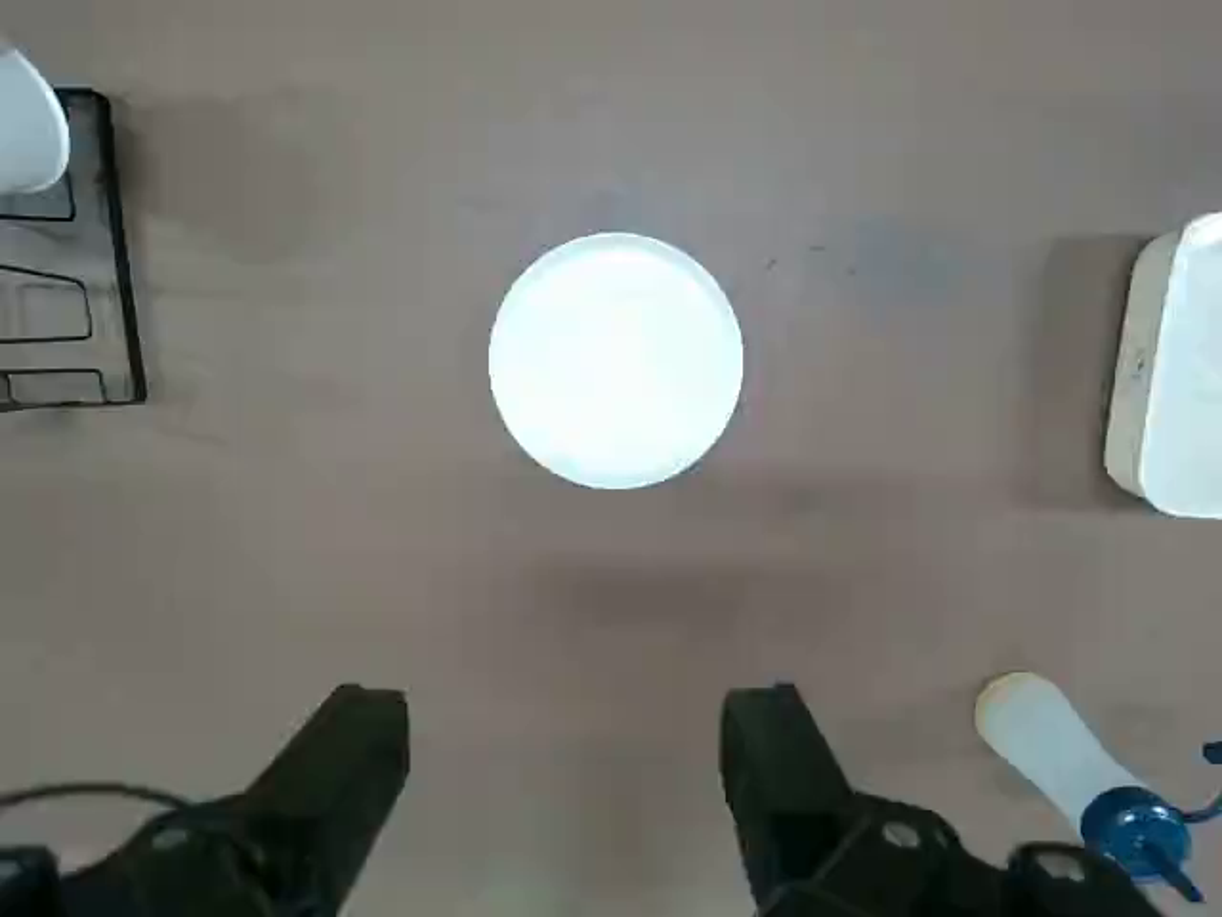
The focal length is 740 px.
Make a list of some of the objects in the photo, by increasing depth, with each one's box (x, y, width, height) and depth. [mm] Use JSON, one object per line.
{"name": "white plastic container", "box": [1106, 214, 116, 304], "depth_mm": 487}
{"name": "white spray bottle", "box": [976, 672, 246, 230], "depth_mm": 542}
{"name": "white round plate", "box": [489, 233, 254, 256], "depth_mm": 554}
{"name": "black dish rack", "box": [0, 90, 147, 323], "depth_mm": 566}

